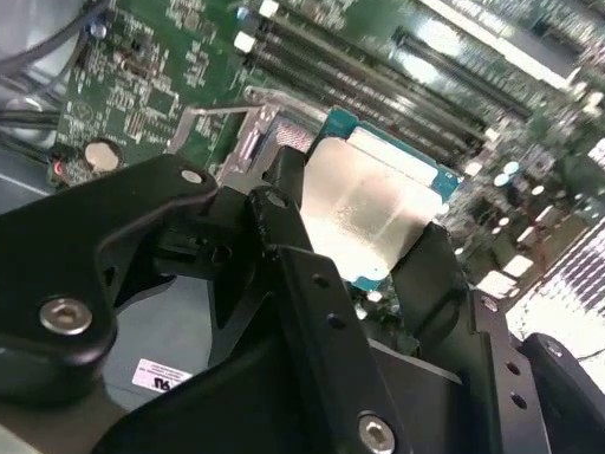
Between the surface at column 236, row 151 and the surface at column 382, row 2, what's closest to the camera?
surface at column 382, row 2
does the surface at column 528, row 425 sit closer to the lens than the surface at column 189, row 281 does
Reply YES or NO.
YES.
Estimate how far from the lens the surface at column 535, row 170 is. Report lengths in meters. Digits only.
0.292
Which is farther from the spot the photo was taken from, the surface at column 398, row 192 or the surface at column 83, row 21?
surface at column 83, row 21
